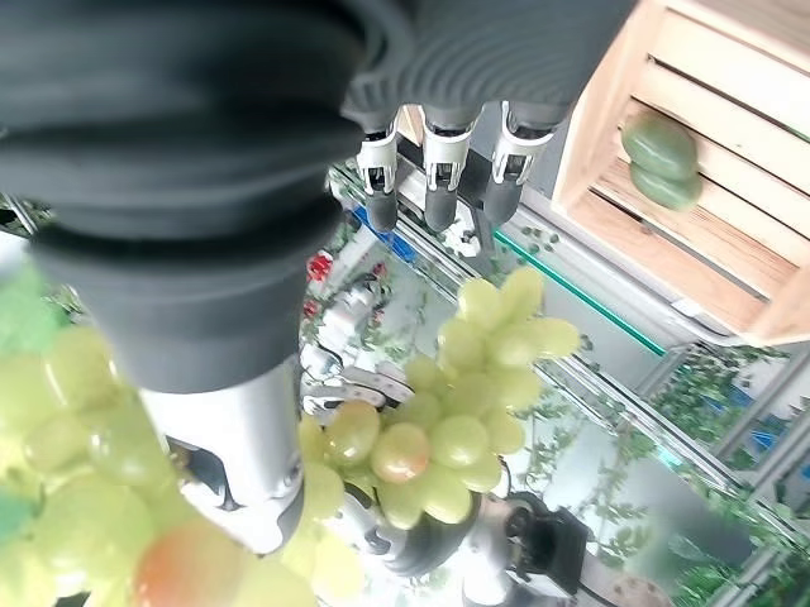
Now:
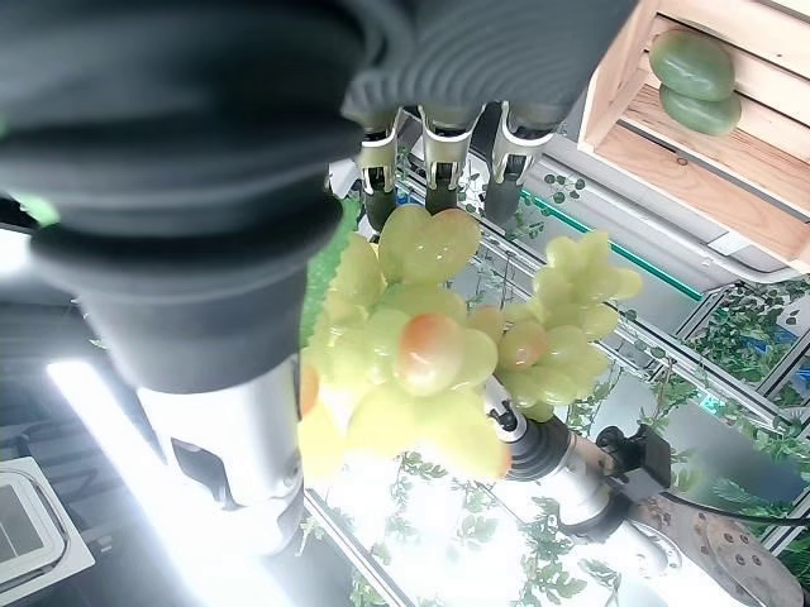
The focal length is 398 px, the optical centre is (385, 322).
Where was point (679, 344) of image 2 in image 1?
[638, 400]
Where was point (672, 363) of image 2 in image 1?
[632, 417]
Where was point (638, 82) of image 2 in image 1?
[610, 155]
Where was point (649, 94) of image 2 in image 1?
[620, 166]
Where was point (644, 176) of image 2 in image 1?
[612, 240]
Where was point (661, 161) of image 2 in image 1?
[627, 229]
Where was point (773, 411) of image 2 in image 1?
[725, 473]
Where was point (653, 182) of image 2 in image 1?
[619, 247]
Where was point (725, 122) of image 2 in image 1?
[688, 199]
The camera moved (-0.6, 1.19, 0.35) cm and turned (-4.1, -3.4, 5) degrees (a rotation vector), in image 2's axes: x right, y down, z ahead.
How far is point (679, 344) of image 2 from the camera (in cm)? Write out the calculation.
Match in image 1: (638, 400)
Lens distortion: small
Without the rotation = (638, 400) rotated by (4.1, 3.4, -5) degrees = (675, 349)
Shift in y = 349 - 344 = 5 px, too small to triangulate
Depth: about 97.0 cm
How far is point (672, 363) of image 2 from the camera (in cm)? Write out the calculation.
Match in image 1: (632, 417)
Lens distortion: small
Without the rotation = (632, 417) rotated by (4.1, 3.4, -5) degrees = (669, 367)
Shift in y = 367 - 363 = 4 px, too small to triangulate
Depth: about 100.8 cm
